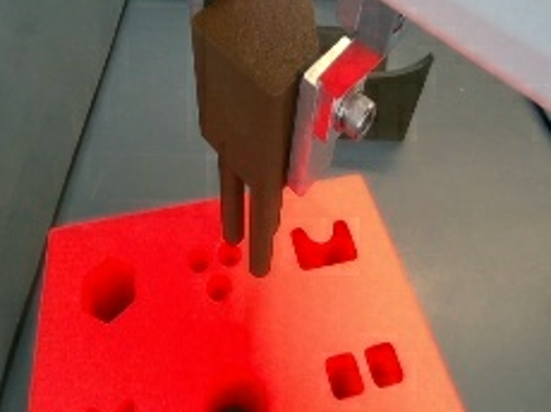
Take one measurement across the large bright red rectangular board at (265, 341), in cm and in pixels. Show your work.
True size ~ 23.0 cm
Edge pixels: (39, 341), (432, 341)
Size in pixels = 432 - 39 = 393 px
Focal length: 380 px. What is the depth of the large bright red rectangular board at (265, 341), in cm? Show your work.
Depth = focal length * true size / size in pixels = 380 * 23.0 / 393 = 22.2 cm
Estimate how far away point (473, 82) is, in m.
0.44
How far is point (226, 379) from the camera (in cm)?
21.7
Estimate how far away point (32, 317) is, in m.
0.27
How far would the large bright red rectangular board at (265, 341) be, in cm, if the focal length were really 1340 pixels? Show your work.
Depth = focal length * true size / size in pixels = 1340 * 23.0 / 393 = 78.4 cm
